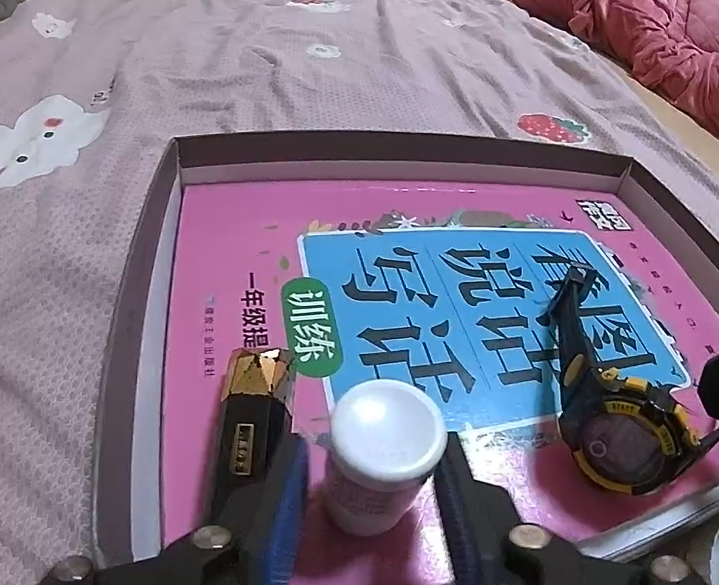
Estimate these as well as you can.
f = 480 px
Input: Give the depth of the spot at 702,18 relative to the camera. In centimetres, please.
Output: 62.2 centimetres.
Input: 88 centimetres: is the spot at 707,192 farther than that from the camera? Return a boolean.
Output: False
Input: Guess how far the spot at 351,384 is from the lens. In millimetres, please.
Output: 163 millimetres.
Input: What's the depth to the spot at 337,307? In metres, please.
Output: 0.190 metres.
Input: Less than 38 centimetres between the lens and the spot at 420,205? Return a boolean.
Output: True
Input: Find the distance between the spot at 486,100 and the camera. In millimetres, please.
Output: 403 millimetres.
